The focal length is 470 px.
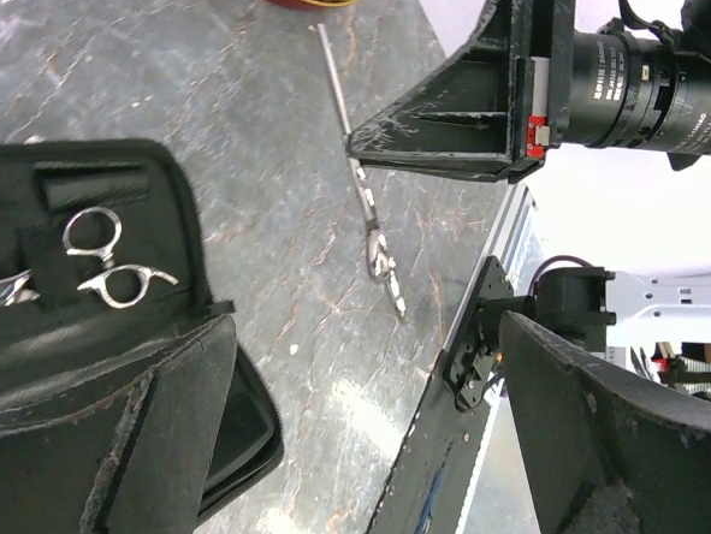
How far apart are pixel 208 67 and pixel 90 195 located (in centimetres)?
14.1

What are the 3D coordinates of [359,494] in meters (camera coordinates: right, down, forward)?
(0.003, 0.183, 0.377)

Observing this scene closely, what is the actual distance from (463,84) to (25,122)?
0.227 meters

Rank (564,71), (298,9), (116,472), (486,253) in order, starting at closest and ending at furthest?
(116,472) < (564,71) < (298,9) < (486,253)

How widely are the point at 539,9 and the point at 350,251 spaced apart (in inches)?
9.49

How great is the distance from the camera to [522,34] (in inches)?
8.85

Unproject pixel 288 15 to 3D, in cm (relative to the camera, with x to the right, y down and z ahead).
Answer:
(-5.8, -21.8, 40.8)

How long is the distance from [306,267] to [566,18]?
24.2 cm

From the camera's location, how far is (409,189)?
505mm

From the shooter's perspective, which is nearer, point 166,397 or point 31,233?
point 166,397

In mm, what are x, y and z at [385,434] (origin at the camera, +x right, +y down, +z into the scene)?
(27, 147, 412)

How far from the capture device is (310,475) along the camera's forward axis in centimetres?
34.5

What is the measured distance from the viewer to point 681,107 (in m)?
0.228

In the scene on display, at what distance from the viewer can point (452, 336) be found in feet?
1.703

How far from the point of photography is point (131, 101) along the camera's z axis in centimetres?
29.2

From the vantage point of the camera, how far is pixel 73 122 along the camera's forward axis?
0.871ft

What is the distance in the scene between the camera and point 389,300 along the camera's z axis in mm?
447

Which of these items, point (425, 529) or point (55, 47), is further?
point (425, 529)

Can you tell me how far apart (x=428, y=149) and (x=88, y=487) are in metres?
0.206

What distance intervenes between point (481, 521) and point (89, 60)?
1.746 feet

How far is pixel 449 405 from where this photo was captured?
19.18 inches

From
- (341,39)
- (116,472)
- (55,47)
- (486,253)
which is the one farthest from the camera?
(486,253)

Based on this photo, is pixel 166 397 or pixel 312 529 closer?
pixel 166 397
